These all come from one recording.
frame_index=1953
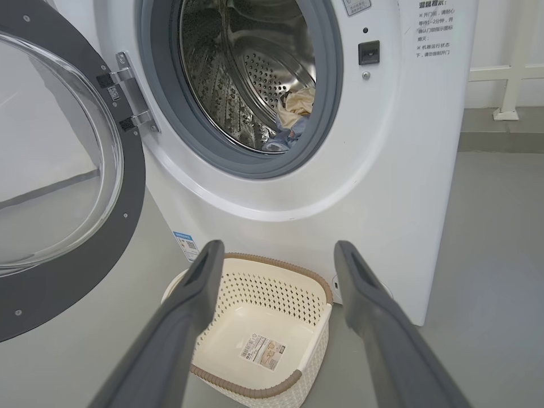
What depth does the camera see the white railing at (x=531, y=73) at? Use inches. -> 31.6 inches
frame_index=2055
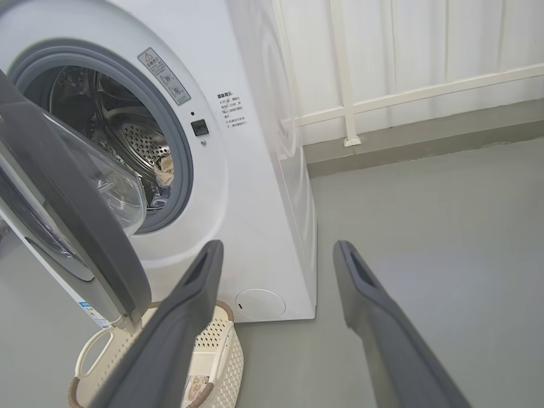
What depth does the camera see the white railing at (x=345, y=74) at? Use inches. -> 40.8 inches
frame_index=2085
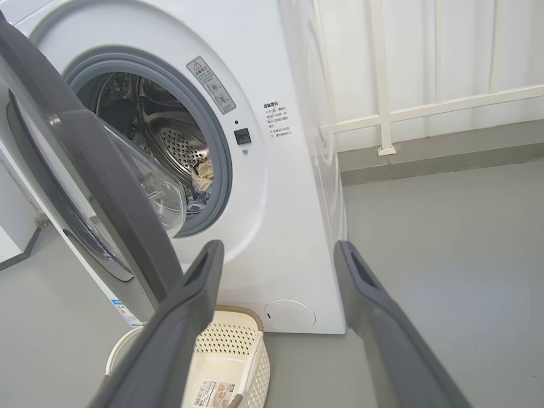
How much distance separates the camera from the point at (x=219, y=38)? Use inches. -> 12.9 inches
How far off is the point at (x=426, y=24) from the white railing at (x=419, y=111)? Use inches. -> 11.4 inches
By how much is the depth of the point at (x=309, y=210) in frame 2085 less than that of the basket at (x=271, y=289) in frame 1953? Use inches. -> 5.3 inches
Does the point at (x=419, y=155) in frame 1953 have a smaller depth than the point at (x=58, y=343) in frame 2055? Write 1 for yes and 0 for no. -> 1
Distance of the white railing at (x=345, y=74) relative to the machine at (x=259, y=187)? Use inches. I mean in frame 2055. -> 32.3 inches
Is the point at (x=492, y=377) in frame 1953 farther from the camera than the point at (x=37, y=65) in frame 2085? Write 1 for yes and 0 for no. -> 1
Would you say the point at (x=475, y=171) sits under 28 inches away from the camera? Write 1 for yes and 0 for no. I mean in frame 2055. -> 0
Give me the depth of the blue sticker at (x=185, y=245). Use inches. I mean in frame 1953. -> 28.1 inches
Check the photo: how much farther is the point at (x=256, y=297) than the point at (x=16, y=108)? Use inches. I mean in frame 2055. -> 14.8 inches
